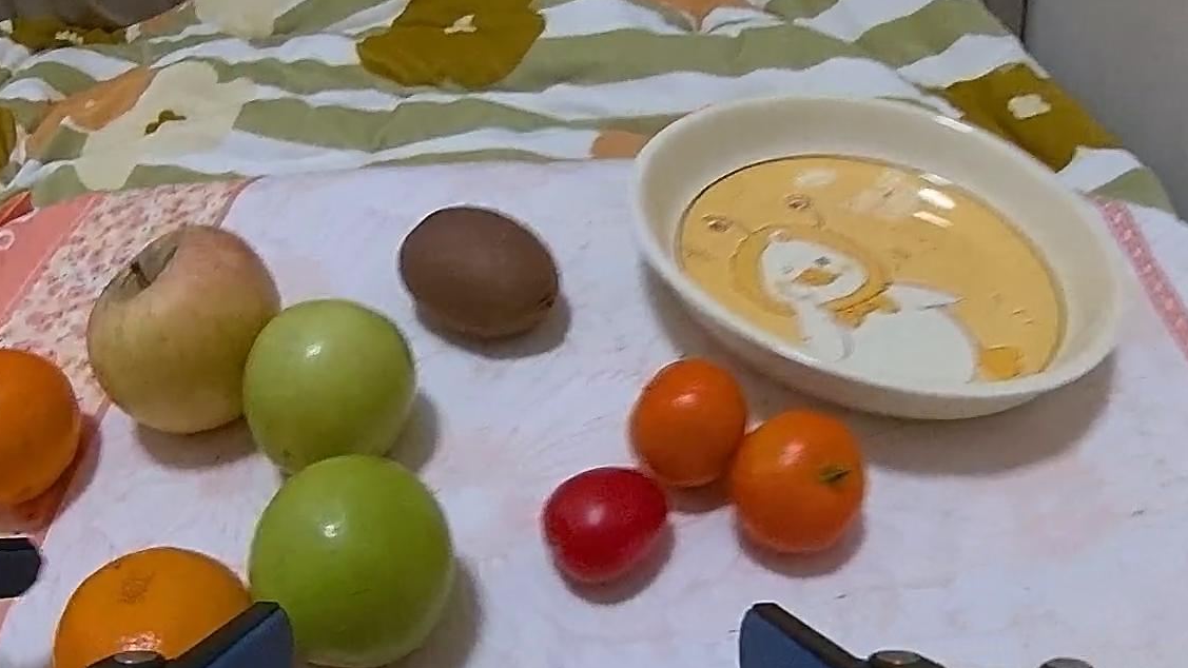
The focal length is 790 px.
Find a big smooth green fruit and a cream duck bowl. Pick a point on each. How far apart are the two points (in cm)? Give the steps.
Big smooth green fruit: pixel (354, 542), depth ≈ 17.4 cm
Cream duck bowl: pixel (881, 256), depth ≈ 27.9 cm
Difference across the image ≈ 20.3 cm
Depth difference = 27.9 - 17.4 = 10.5 cm
Straight-line distance = √(difference across the image² + depth difference²) = √(20.3² + 10.5²) = 22.9 cm
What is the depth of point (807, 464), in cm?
19.0
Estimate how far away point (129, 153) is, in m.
0.824
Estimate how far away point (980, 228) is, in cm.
28.3
